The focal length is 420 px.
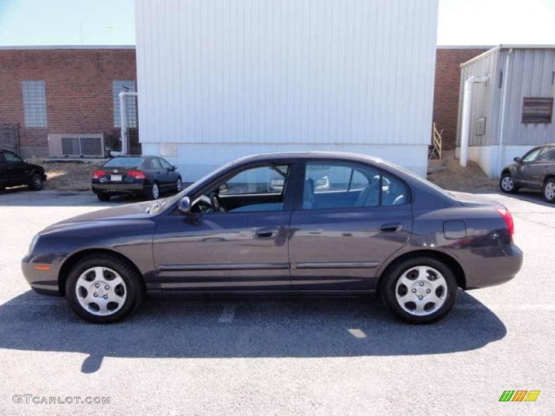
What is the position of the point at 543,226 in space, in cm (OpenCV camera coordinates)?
(534, 36, 837)

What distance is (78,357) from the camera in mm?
3150

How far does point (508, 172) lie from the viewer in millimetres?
13711

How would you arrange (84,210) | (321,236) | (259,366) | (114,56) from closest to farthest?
(259,366), (321,236), (84,210), (114,56)

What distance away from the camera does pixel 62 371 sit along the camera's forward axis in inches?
116

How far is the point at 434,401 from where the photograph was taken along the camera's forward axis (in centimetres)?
259

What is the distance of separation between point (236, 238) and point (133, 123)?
71.9 ft

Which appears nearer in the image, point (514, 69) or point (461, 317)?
point (461, 317)

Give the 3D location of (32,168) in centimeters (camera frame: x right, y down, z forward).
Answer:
(-898, -146, 1526)

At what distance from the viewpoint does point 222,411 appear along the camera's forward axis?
2.50 metres

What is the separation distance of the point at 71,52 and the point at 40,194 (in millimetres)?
12523

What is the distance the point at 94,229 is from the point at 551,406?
3614 millimetres

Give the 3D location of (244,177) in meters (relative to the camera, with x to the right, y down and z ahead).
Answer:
(-0.31, -0.29, 3.99)

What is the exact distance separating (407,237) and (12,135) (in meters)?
26.4

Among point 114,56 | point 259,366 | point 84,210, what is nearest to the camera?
point 259,366

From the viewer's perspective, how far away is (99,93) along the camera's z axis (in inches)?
917

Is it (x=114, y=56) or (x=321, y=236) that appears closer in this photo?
(x=321, y=236)

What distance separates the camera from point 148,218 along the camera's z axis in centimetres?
371

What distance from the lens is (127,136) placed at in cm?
2231

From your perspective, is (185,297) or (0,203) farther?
(0,203)

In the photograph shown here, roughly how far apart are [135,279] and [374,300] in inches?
94.4

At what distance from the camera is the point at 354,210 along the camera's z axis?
3654 mm

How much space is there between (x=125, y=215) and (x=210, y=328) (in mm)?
1321
